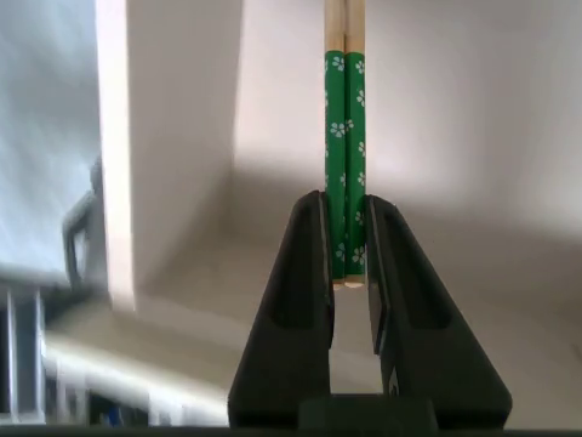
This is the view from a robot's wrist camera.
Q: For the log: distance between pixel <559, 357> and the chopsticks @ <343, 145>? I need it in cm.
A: 23.6 cm.
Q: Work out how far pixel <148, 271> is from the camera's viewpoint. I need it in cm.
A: 27.6 cm.
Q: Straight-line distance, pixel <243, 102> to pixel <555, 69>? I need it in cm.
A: 24.0 cm.
